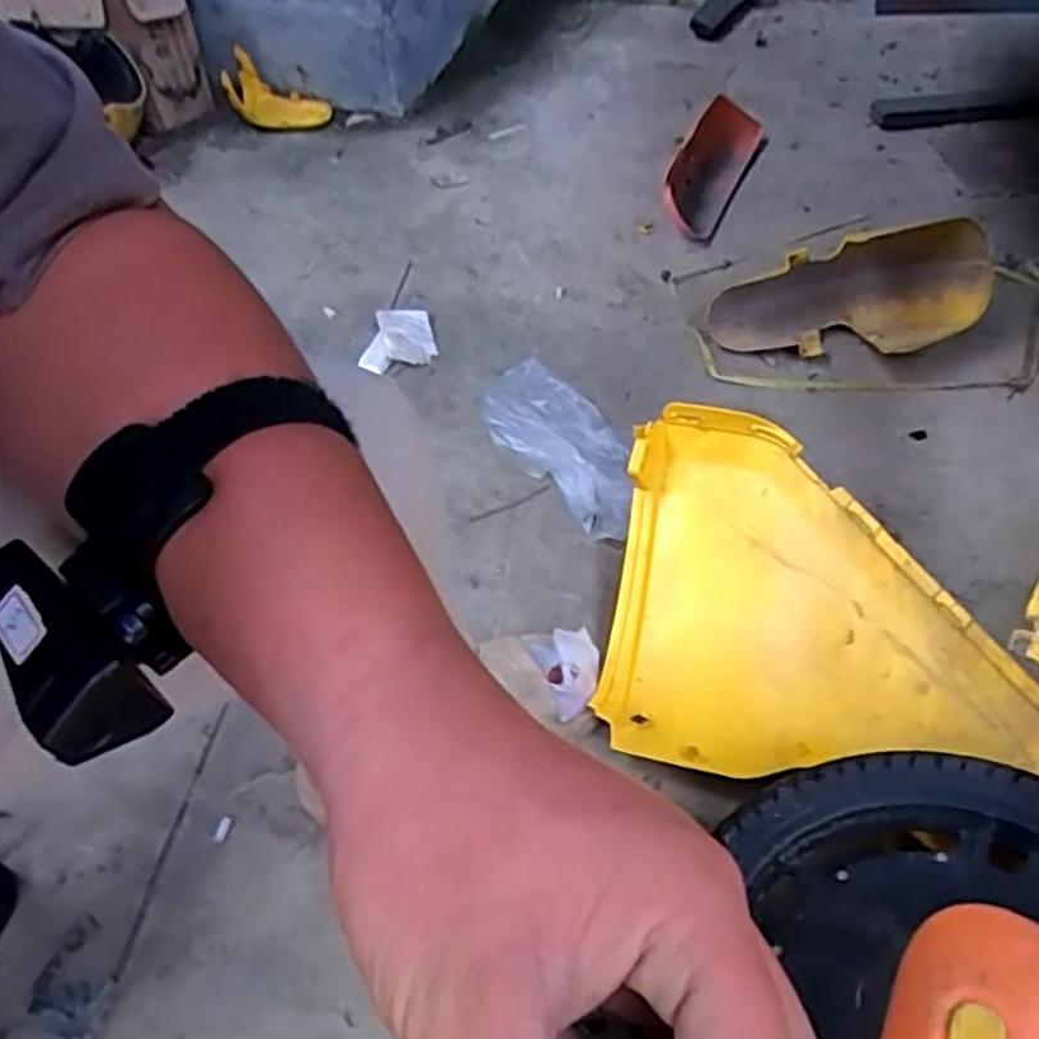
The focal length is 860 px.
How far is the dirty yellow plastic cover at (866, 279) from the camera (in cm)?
109.7
